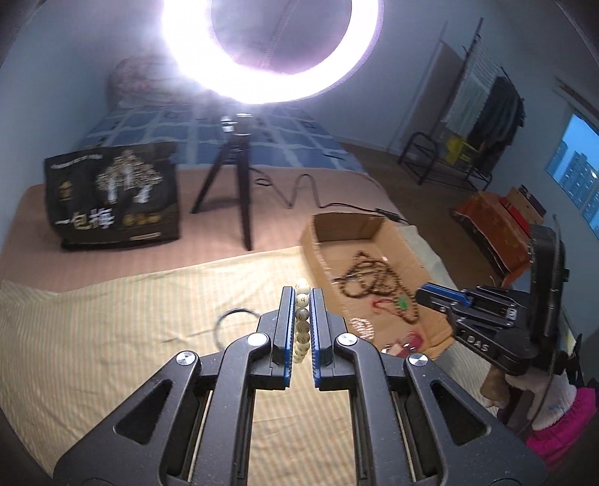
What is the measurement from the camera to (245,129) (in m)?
0.271

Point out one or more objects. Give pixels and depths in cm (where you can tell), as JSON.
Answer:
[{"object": "box", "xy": [348, 228], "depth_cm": 40.0}, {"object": "cream bead bracelet", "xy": [301, 318]}]

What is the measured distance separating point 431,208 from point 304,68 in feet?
5.044

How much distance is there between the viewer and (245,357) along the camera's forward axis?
6.6cm

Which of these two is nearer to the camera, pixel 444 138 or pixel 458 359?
pixel 458 359

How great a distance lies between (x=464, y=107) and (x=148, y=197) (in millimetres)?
2167

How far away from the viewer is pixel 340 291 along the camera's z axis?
335 mm

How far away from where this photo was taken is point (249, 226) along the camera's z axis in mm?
349

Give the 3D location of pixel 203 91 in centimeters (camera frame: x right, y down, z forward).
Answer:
(-41.5, -62.1, 78.5)

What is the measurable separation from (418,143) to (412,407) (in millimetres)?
2277

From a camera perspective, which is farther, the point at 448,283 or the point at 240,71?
the point at 448,283

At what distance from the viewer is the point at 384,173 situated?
1603 millimetres

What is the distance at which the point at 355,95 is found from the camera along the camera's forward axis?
4.956 feet

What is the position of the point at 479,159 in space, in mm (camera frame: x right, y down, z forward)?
(1894, -808, 1800)

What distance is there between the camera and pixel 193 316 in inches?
9.84

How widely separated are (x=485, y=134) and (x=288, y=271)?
2.320 metres

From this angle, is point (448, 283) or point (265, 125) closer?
point (448, 283)

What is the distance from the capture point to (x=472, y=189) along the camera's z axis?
2.367 metres
